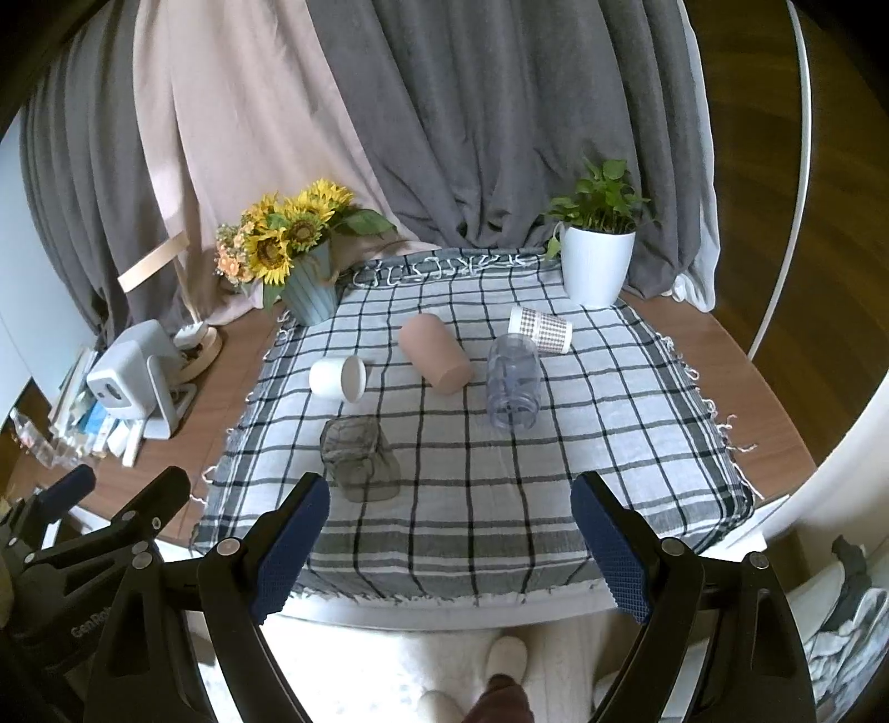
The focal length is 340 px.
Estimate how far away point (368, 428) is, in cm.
33.8
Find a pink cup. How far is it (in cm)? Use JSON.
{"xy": [436, 353], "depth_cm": 45.8}
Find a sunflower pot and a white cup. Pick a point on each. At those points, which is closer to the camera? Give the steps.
Sunflower pot: pixel (311, 290), depth: about 60.7 cm
White cup: pixel (338, 379), depth: about 44.4 cm
Compare the depths: 44.4 < 60.7
Answer: white cup
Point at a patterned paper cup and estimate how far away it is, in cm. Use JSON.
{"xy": [540, 330], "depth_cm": 48.1}
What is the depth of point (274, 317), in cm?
73.0
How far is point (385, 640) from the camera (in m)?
0.824
